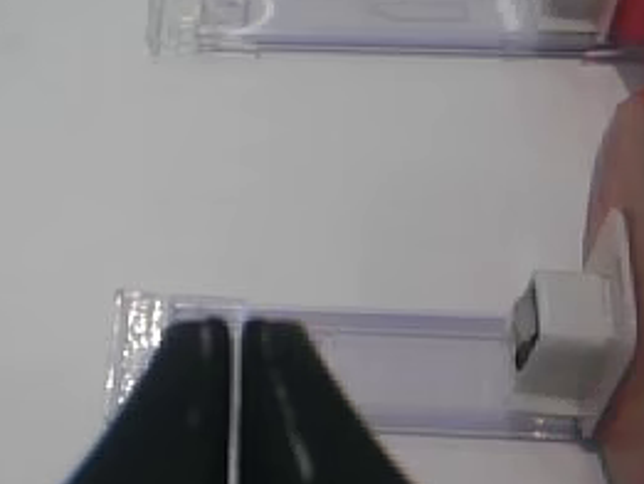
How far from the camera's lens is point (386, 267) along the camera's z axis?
34.7cm

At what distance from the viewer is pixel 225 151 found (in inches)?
14.14

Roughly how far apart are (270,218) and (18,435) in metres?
0.092

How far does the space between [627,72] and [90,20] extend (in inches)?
6.65

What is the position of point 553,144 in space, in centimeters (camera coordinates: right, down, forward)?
(6.9, -3.0, 36.8)

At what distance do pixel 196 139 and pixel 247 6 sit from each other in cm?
5.3

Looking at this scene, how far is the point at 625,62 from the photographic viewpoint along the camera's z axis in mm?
380

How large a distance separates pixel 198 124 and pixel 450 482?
0.408 feet

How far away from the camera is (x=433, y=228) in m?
0.354

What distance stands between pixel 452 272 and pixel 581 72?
0.081m

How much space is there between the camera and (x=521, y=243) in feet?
1.161

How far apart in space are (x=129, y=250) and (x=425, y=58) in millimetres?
112

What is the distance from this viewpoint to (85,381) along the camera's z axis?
32.6 cm

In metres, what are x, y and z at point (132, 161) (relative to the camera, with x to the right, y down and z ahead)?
(-0.056, -0.023, 0.355)

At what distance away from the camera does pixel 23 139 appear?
0.355 metres

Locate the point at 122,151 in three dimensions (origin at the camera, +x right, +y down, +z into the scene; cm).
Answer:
(-5.9, -2.6, 35.6)

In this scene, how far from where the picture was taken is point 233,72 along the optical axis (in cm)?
37.2

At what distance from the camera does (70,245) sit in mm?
341
